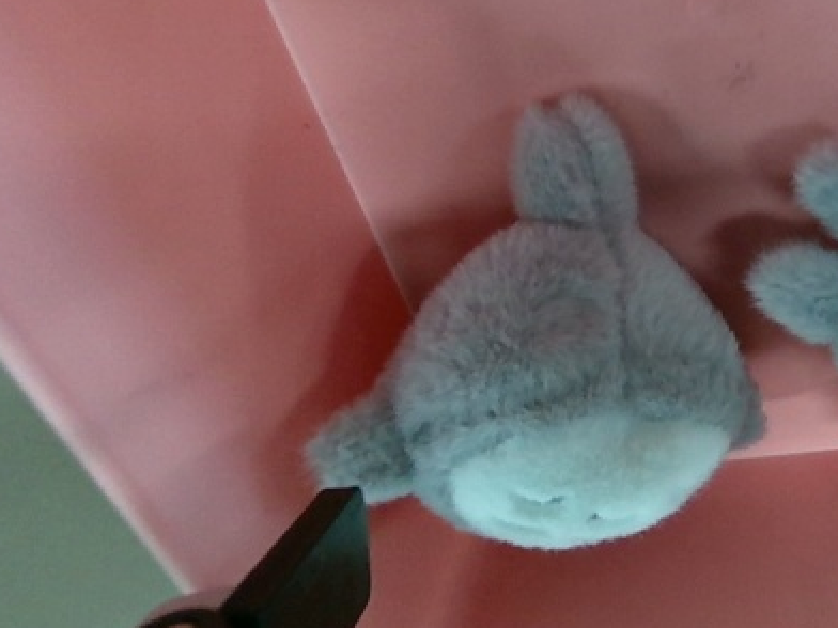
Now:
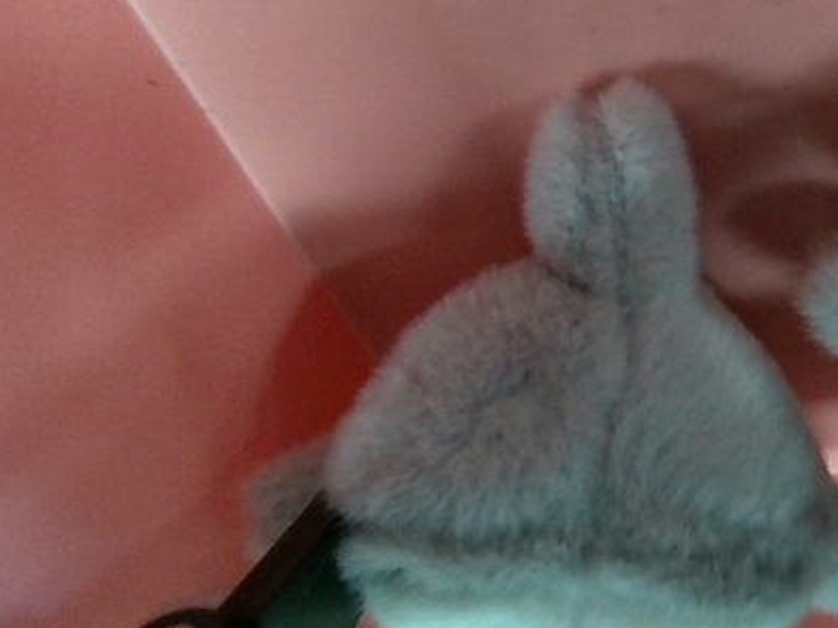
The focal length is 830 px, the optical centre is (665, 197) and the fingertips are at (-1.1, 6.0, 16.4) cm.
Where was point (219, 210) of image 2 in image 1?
[331, 216]
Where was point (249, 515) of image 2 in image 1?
[316, 467]
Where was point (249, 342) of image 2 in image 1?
[340, 316]
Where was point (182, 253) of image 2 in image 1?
[307, 245]
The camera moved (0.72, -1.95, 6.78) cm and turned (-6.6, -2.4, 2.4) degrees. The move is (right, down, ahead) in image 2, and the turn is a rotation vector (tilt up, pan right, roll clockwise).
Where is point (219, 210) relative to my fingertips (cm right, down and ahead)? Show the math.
In image 1: (331, 216)
Lens distortion: small
Without the rotation = (331, 216) rotated by (6.6, 2.4, -2.4) degrees = (369, 134)
Disparity in x = 369 - 219 = 150 px
Pixels from centre = 369 - 665 = -296 px
Depth = (focal length × move right - pixels from centre × move ahead) / disparity = (830 × 0.72 - (-296) × 6.78) / 150 = (597.6 - (-2006.88)) / 150 = 2604.48 / 150 = 17.4 cm
Right of the camera = (x - centre x) × depth / focal length = (219 - 665) × 17.4 / 830 = -9.3 cm
Down from the camera = (y - centre y) × depth / focal length = (210 - 197) × 17.4 / 830 = 0.3 cm
From the fingertips = (right, down, depth) - fingertips = (-9.3, 0.3, 17.4) - (-1.1, 6.0, 16.4) = (-8.2, -5.7, 1.0) cm
Between the fingers? no
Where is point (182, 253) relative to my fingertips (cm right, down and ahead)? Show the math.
In image 1: (307, 245)
Lens distortion: small
Without the rotation = (307, 245) rotated by (6.6, 2.4, -2.4) degrees = (348, 163)
Disparity in x = 348 - 182 = 166 px
Pixels from centre = 348 - 665 = -317 px
Depth = (focal length × move right - pixels from centre × move ahead) / disparity = (830 × 0.72 - (-317) × 6.78) / 166 = (597.6 - (-2149.26)) / 166 = 2746.86 / 166 = 16.5 cm
Right of the camera = (x - centre x) × depth / focal length = (182 - 665) × 16.5 / 830 = -9.6 cm
Down from the camera = (y - centre y) × depth / focal length = (253 - 197) × 16.5 / 830 = 1.1 cm
From the fingertips = (right, down, depth) - fingertips = (-9.6, 1.1, 16.5) - (-1.1, 6.0, 16.4) = (-8.5, -4.9, 0.1) cm
Between the fingers? no
